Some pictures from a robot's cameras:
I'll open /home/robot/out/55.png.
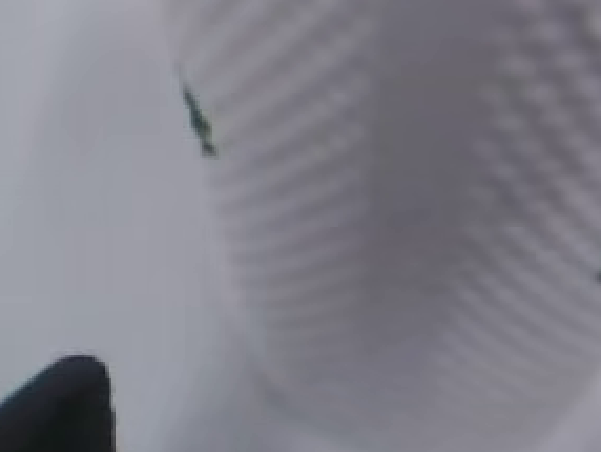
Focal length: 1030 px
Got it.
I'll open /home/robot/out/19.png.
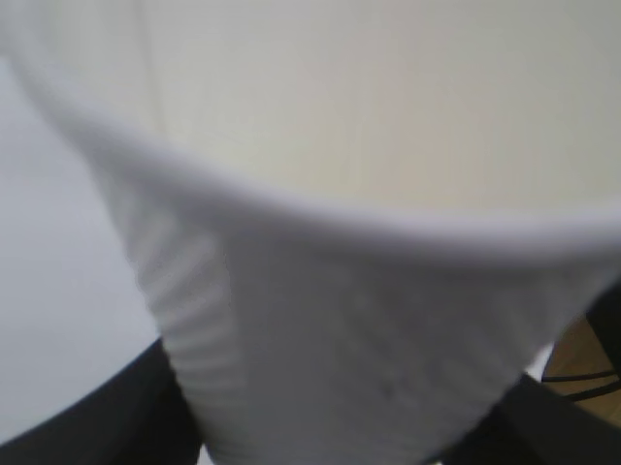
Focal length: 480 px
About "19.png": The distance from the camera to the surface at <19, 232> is 32.7 cm.
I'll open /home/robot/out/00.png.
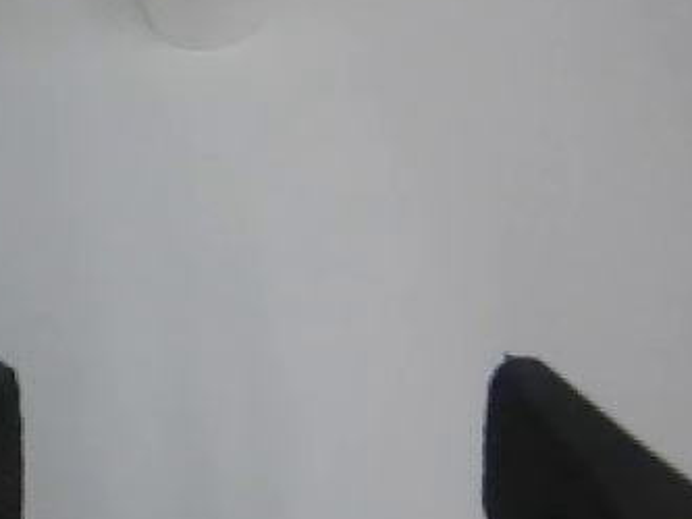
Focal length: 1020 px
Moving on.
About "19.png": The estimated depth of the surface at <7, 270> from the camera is 30.2 cm.
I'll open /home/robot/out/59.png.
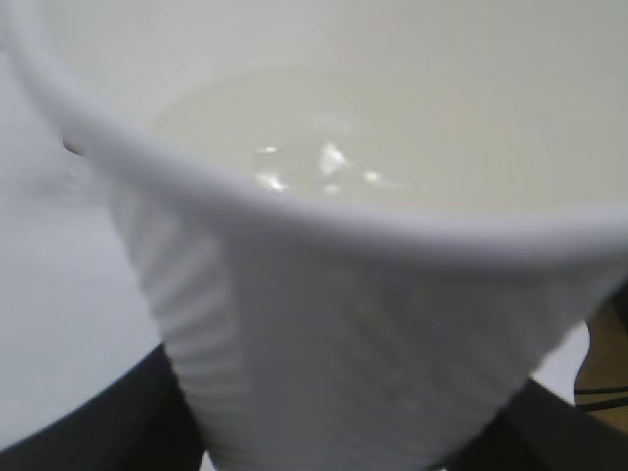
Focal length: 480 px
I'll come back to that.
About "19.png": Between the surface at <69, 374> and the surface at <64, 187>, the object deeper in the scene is the surface at <64, 187>.
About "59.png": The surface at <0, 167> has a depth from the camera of 36.5 cm.
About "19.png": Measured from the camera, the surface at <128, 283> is 30.0 cm away.
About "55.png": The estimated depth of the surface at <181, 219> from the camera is 16.1 cm.
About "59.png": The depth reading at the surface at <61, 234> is 31.8 cm.
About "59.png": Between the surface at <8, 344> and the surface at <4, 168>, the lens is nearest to the surface at <8, 344>.
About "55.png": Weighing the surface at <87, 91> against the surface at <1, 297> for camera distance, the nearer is the surface at <1, 297>.
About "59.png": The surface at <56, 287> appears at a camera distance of 28.4 cm.
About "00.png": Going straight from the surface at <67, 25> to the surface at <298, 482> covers 24.7 cm.
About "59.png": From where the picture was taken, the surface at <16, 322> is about 26.5 cm away.
